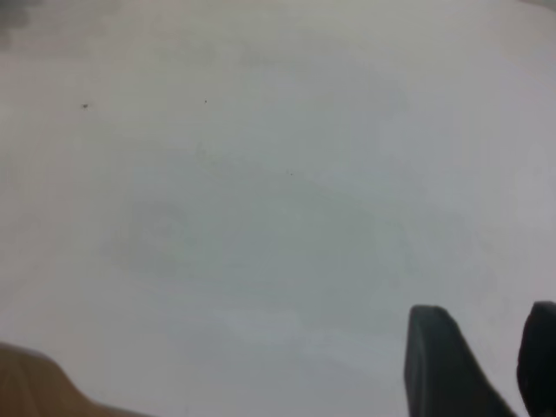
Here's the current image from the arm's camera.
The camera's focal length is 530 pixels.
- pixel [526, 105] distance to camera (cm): 61.0
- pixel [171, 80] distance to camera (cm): 58.3
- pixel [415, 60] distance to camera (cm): 63.4
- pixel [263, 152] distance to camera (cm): 54.3
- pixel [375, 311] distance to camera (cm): 46.3
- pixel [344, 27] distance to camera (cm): 65.3
